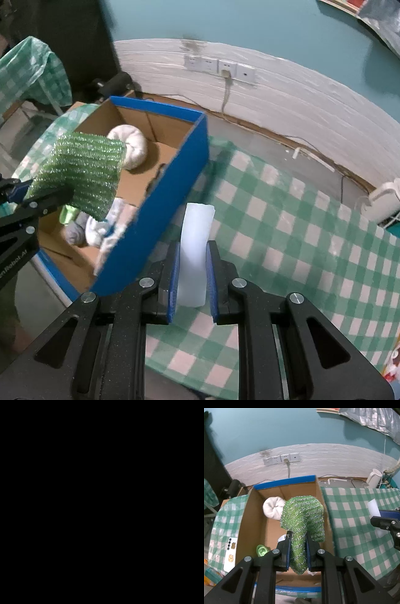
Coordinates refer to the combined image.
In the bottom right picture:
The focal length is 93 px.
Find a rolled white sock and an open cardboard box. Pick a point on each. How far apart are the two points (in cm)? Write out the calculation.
Rolled white sock: pixel (274, 509), depth ≈ 29.7 cm
Open cardboard box: pixel (253, 513), depth ≈ 28.4 cm
Gap in the image plane ≈ 7.4 cm
Depth gap = 29.7 - 28.4 = 1.3 cm
Total distance = √(gap in the image plane² + depth gap²) = √(7.4² + 1.3²) = 7.5 cm
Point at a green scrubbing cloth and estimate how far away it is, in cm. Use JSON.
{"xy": [302, 522], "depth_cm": 10.0}
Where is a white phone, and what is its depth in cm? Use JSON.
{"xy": [230, 552], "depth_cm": 27.3}
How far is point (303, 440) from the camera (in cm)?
59.1
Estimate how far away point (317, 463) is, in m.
0.781
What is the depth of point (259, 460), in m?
0.735
